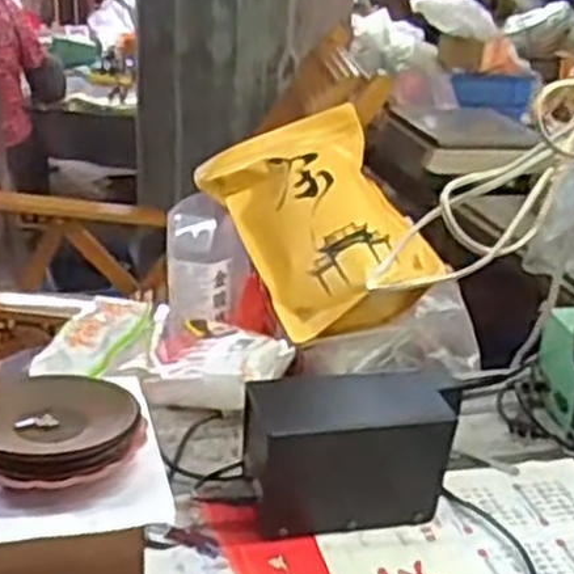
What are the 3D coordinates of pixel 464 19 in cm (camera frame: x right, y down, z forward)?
(38.4, -58.0, 203.6)

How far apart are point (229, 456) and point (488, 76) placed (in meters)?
1.519

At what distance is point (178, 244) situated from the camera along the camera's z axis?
3.579 ft

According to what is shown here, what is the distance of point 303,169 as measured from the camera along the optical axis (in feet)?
3.556

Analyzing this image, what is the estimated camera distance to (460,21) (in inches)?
80.42

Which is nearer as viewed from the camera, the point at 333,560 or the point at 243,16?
the point at 333,560

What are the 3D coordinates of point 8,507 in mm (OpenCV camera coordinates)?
(-187, 148, 622)

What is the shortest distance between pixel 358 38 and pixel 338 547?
1470 millimetres

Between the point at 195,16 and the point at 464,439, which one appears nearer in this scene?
the point at 464,439

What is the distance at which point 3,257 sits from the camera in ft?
8.550

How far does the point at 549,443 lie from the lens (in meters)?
0.902

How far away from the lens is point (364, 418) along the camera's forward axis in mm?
756

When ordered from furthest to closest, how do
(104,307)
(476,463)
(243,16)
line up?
(243,16), (104,307), (476,463)

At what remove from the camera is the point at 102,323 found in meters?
1.006

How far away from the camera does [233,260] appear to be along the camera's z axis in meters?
1.116

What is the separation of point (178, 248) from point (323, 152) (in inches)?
8.01

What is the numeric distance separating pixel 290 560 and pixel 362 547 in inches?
2.42

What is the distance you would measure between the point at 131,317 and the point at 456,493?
1.355 ft

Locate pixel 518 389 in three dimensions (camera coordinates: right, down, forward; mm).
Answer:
(235, 105, 949)

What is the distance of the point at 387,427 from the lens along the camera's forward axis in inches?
29.56

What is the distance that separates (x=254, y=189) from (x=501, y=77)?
120.5 cm

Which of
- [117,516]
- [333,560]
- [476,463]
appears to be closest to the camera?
[117,516]

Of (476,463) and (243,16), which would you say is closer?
(476,463)
